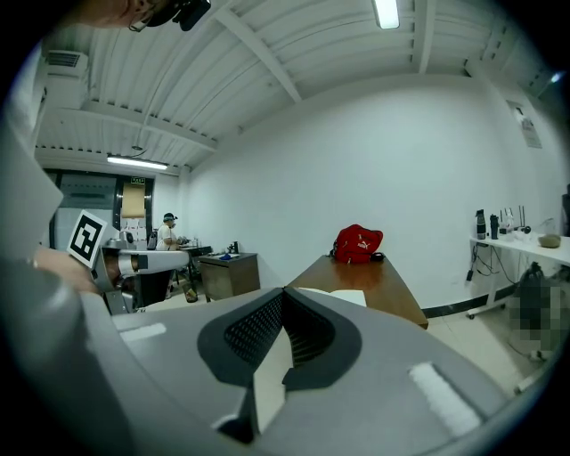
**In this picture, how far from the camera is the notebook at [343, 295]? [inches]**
20.1 in

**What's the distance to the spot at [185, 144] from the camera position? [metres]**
2.106 m

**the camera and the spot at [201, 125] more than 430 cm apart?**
no

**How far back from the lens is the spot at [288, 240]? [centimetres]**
155.0 cm

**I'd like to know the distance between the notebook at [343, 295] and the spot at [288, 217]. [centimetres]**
112.6 cm

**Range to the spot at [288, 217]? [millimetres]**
1547 mm

